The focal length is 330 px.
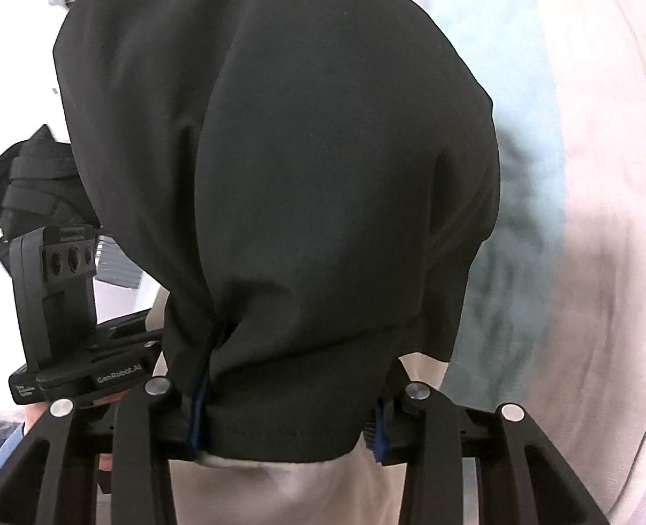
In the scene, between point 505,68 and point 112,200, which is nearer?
point 112,200

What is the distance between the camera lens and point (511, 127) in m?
0.23

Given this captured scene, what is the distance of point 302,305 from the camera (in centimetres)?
7.4

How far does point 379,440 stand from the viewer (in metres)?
0.07

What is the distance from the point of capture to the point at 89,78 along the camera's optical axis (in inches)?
2.44

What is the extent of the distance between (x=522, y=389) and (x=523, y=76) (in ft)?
0.85

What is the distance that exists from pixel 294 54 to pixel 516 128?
0.822 feet

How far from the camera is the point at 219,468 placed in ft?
0.25

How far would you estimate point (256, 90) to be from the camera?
0.07 meters

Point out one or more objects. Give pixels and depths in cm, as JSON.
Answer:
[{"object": "black fabric", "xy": [309, 191], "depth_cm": 7.1}]

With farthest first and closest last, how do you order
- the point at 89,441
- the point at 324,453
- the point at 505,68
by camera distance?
the point at 505,68 → the point at 324,453 → the point at 89,441

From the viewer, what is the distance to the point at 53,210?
0.66 metres

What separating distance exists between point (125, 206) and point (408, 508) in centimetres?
10.0

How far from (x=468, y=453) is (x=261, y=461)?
55 mm

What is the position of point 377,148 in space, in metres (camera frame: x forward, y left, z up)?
(0.069, -0.012, 0.025)

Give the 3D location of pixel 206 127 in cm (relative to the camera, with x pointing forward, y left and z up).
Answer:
(7.0, 2.7, 3.2)

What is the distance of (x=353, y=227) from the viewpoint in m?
0.07

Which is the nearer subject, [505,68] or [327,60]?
[327,60]
